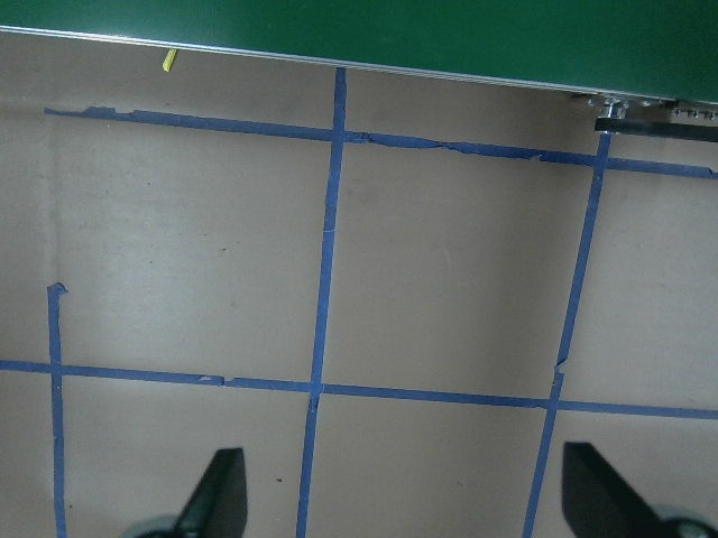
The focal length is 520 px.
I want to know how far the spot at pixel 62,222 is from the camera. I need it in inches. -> 18.3 in.
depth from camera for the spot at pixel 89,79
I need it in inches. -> 17.3 in.
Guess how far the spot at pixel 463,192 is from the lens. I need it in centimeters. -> 47.3 cm.
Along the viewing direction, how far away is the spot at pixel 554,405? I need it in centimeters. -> 52.6 cm.
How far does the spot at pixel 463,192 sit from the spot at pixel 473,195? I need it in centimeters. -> 1.0 cm.
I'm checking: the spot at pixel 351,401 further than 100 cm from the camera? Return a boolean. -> False
